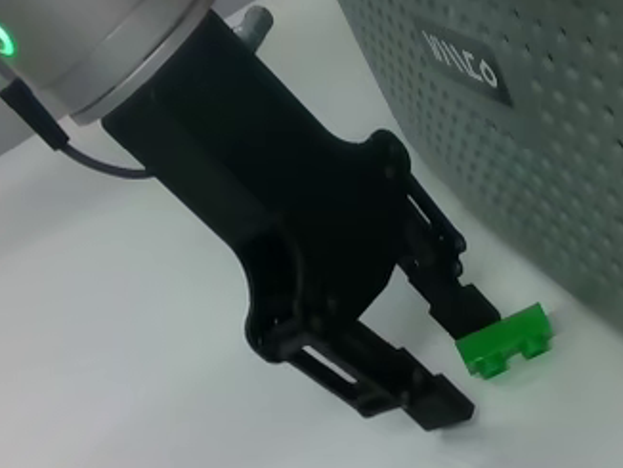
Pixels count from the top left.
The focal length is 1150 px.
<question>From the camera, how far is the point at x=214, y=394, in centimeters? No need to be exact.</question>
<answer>45</answer>
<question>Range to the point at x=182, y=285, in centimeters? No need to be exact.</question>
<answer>52</answer>
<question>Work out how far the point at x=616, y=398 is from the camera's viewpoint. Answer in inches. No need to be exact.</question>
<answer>14</answer>
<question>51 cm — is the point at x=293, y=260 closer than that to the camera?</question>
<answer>yes</answer>
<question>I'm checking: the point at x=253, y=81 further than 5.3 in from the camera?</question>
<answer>yes</answer>
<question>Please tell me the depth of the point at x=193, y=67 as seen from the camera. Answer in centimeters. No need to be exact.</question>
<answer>30</answer>
